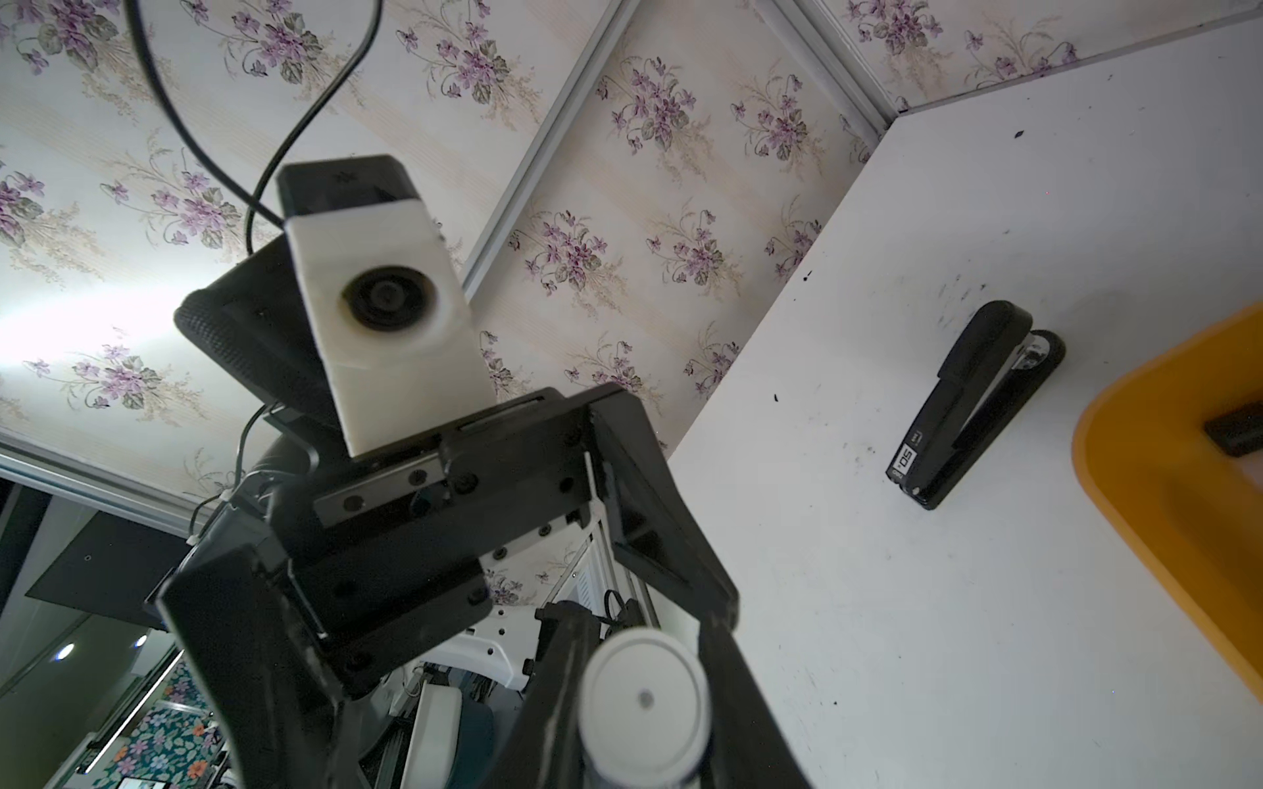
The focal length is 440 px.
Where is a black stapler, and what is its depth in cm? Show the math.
Pixel: (1002, 359)
Endpoints: (939, 379), (1001, 431)
Size in pixels = √((1001 − 939)² + (431 − 379)²) = 81 px
Actual size ≈ 5.7 cm
Depth = focal length × actual size / size in pixels = 440 × 5.7 / 81 = 31.0 cm
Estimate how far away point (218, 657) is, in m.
0.096
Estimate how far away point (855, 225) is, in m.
0.596
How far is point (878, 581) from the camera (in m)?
0.356
